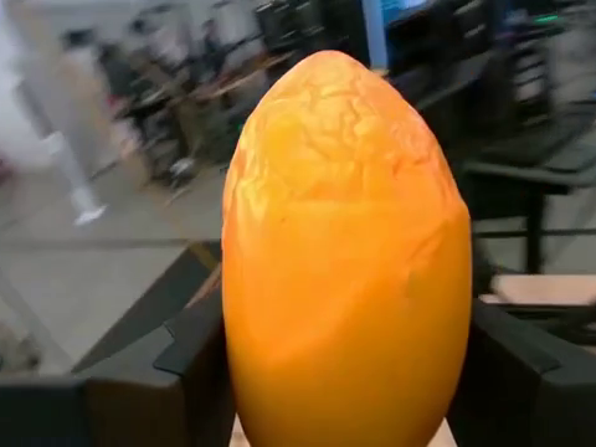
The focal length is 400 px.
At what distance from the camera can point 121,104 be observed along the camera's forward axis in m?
4.313

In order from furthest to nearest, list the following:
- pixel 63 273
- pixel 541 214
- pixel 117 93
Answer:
pixel 117 93 > pixel 63 273 > pixel 541 214

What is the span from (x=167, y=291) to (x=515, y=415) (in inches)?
108.98

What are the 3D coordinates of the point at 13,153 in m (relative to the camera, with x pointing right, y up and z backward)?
(-3.207, 0.791, -4.442)

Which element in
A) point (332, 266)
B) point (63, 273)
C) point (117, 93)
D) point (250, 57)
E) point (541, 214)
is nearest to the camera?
point (332, 266)

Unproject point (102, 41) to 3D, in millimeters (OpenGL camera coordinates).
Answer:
(-2227, 2072, -4526)

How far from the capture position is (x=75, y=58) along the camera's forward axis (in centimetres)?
444.1

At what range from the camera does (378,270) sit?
0.214ft

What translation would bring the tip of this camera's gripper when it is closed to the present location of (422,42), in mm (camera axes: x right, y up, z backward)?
(88, 161, -204)

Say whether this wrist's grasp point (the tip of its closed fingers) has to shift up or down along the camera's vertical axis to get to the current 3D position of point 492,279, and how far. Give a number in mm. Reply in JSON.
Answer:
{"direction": "down", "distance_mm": 67}

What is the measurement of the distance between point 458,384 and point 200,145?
16.630 feet

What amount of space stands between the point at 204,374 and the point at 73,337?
9.272 ft

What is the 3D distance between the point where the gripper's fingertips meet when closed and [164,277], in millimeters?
2897

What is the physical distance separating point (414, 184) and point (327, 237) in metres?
0.018

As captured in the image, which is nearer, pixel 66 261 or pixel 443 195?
pixel 443 195

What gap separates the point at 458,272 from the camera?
0.070m

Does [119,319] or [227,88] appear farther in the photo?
[227,88]

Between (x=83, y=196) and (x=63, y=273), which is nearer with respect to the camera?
(x=63, y=273)

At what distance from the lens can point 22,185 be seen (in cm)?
474.1

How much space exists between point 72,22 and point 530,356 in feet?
18.041

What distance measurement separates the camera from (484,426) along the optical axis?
0.074 meters

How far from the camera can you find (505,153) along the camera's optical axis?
109.5 cm

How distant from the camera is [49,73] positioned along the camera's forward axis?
171.97 inches

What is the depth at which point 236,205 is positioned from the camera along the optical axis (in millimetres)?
75

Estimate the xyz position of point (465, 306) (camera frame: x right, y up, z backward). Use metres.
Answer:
(0.030, -0.015, -0.072)

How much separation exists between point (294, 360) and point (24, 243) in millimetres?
4815

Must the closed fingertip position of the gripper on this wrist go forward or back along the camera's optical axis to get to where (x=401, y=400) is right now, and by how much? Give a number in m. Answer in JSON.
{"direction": "back", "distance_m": 0.042}
